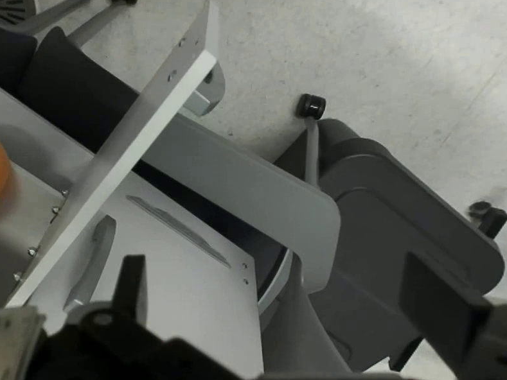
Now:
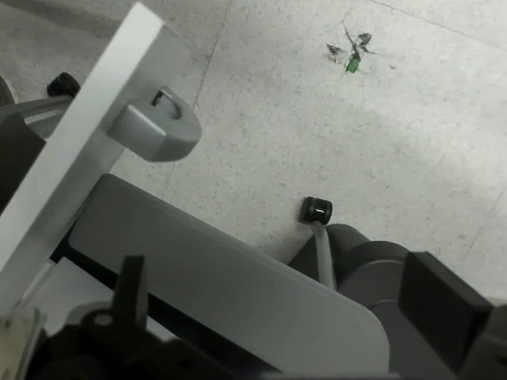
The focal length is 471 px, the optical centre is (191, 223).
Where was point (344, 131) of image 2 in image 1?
[343, 32]
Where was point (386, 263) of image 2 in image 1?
[365, 157]
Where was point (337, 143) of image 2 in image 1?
[335, 43]
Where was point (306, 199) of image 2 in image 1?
[303, 96]
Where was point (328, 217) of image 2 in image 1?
[320, 113]
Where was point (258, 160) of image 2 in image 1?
[261, 57]
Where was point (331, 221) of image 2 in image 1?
[323, 116]
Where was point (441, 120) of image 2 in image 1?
[433, 22]
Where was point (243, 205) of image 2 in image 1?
[246, 99]
